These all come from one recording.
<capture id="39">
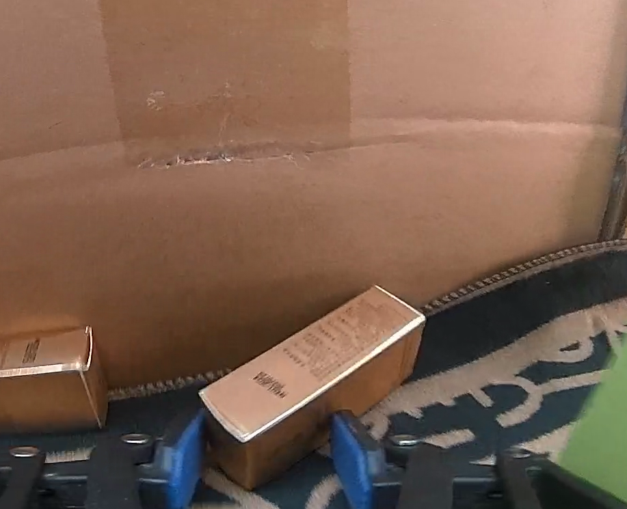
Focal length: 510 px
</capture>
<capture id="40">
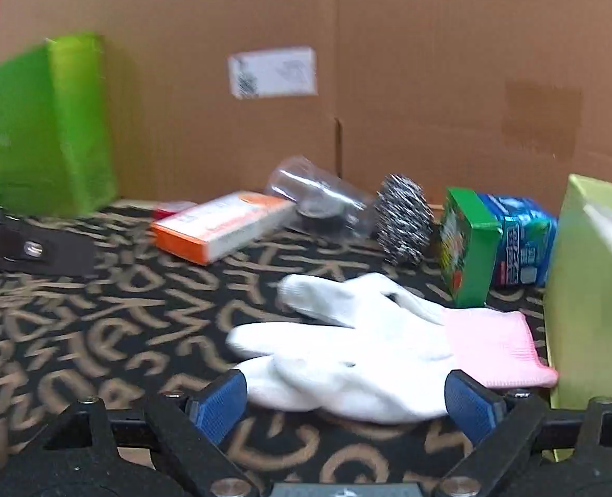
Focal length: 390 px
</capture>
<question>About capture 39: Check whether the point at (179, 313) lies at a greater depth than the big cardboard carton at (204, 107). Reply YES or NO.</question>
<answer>YES.</answer>
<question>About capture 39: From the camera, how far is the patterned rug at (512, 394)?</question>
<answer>Around 17.8 cm.</answer>
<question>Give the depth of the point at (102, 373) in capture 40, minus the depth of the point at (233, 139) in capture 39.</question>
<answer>2.9 cm.</answer>
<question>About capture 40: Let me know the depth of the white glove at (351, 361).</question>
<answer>Around 16.4 cm.</answer>
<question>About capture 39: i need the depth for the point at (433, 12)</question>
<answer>Around 16.3 cm.</answer>
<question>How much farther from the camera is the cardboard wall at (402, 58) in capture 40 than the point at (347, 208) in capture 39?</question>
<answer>9.4 cm.</answer>
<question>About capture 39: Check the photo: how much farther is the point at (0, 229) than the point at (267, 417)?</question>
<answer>Around 3.5 cm.</answer>
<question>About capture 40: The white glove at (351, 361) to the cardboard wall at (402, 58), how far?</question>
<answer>Around 24.9 cm.</answer>
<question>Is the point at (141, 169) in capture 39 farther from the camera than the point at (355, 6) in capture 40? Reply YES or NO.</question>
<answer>NO.</answer>
